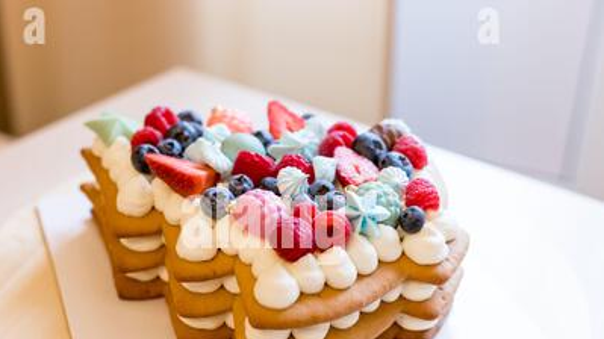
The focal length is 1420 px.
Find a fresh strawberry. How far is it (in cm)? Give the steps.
Position in the image: (182, 173)
Edge pixels: (146, 161), (212, 185)
Size in pixels = √((212 - 146)² + (185 - 161)²) = 70 px
True size ≈ 3.6 cm
Distance from the camera = focal length · true size / size in pixels = 1420 · 3.6 / 70 = 73.0 cm
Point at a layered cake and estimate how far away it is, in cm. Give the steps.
Position in the image: (279, 238)
Edge pixels: (85, 183), (454, 289)
Size in pixels = √((454 - 85)² + (289 - 183)²) = 384 px
True size ≈ 18.9 cm
Distance from the camera = focal length · true size / size in pixels = 1420 · 18.9 / 384 = 69.9 cm
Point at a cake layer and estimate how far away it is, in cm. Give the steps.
Position in the image: (347, 297)
Edge pixels: (247, 315), (459, 264)
Size in pixels = √((459 - 247)² + (315 - 264)²) = 218 px
True size ≈ 10.2 cm
Distance from the camera = focal length · true size / size in pixels = 1420 · 10.2 / 218 = 66.4 cm
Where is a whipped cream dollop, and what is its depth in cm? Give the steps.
Position in the image: (426, 245)
Edge pixels: (403, 244), (448, 248)
Size in pixels = √((448 - 403)² + (248 - 244)²) = 45 px
True size ≈ 2.2 cm
Distance from the camera = focal length · true size / size in pixels = 1420 · 2.2 / 45 = 69.4 cm
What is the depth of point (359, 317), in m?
0.68
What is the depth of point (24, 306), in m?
0.74
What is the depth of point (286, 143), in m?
0.75
